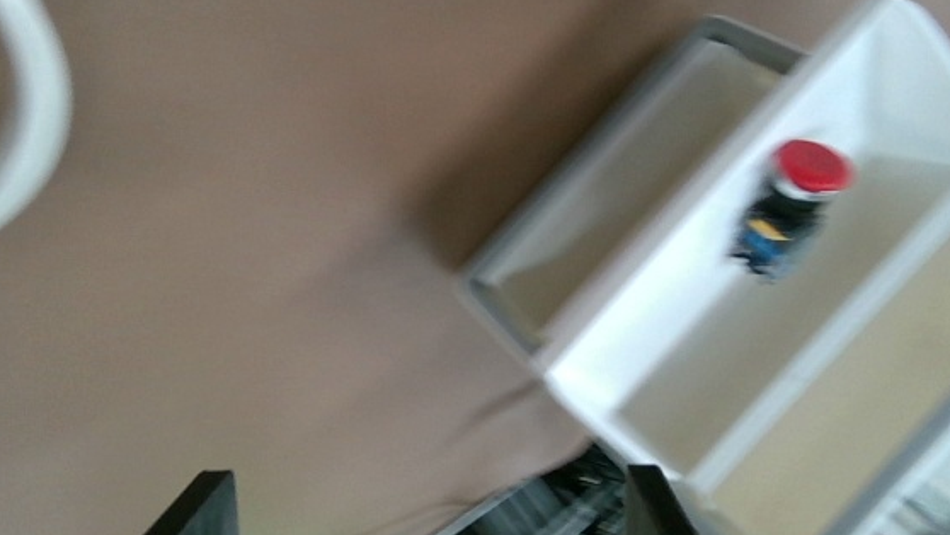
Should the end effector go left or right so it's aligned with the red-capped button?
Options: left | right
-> right
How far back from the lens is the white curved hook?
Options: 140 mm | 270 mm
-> 270 mm
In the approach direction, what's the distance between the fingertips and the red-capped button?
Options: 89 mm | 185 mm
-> 185 mm
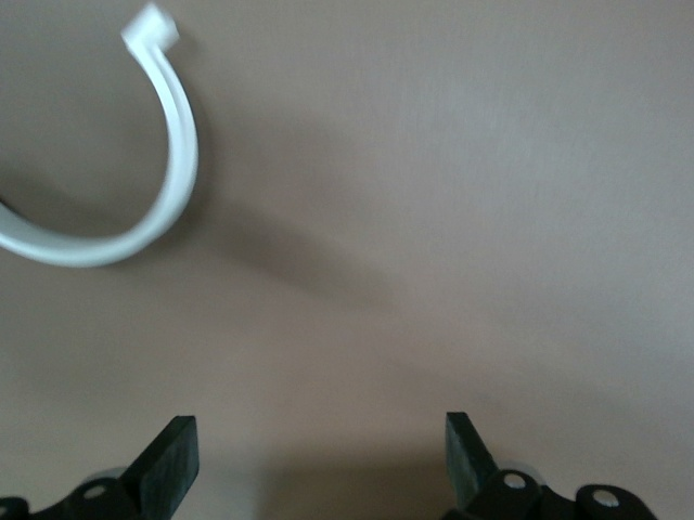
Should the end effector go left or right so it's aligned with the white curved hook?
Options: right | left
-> left
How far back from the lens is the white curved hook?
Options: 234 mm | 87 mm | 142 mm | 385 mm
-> 234 mm
